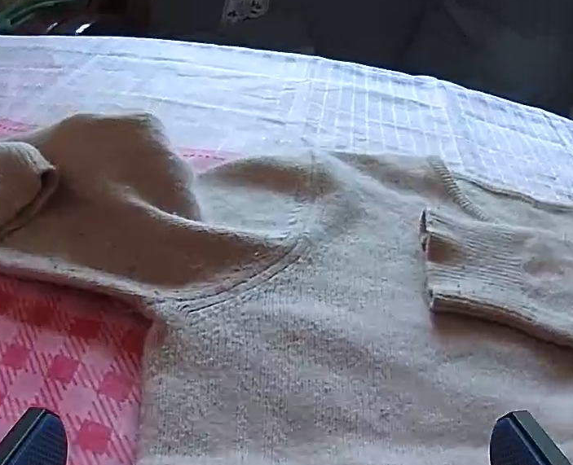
Taking depth into account, what's the distance between the point at (458, 141) and the beige knit sweater @ (316, 367) in centimeters?
Answer:
I'd say 34.4 cm.
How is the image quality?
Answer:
The image is a little soft, with bright light on the white cloth and a dark background.
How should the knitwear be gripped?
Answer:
Pinch the fabric gently and avoid pulling hard, so the knit doesn't stretch or snag.
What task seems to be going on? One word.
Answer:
Folding
Depth-wise, which is further back, the beige knit sweater @ (316, 367) or the point at (311, 259)?
Answer:
The point at (311, 259) is further away.
What is the depth value of the point at (485, 354) in centimeters?
Answer:
I'd say 23.6 cm.
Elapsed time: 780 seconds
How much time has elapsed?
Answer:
780 seconds
Need the farther of the point at (458, 141) and the point at (441, 58) from the camera.
Answer:
The point at (441, 58) is the more distant one.
